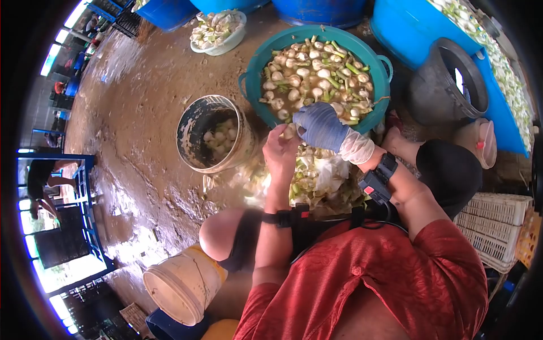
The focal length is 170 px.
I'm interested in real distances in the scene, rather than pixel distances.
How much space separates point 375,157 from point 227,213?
32.8cm

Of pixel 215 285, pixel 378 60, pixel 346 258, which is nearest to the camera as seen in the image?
pixel 346 258

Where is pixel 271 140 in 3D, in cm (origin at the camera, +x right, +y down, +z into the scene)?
(-2.3, -6.2, 33.4)

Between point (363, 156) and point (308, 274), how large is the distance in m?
0.223

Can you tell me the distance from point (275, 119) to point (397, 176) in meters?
0.433

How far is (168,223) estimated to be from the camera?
767 mm

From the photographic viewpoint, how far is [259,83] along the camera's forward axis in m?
0.598

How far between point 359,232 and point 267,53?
2.249ft

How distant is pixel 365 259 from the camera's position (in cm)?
21.3

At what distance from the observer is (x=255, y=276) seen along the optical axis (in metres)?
0.305

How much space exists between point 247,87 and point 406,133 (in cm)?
69.1

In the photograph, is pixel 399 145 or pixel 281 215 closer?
pixel 281 215

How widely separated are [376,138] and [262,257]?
0.635 metres

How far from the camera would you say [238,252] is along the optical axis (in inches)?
13.29

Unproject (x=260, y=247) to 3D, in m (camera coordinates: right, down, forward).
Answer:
(-0.046, 0.154, 0.333)

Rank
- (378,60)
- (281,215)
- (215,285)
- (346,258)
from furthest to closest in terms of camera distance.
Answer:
(215,285) → (378,60) → (281,215) → (346,258)

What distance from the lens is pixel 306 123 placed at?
0.976 feet

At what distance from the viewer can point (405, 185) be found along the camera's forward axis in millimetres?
267

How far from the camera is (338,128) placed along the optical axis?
0.981 feet

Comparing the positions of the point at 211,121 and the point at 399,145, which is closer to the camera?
the point at 399,145

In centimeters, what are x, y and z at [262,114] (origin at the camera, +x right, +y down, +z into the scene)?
(-6.8, -19.6, 55.7)

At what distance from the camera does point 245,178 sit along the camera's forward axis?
2.307 feet
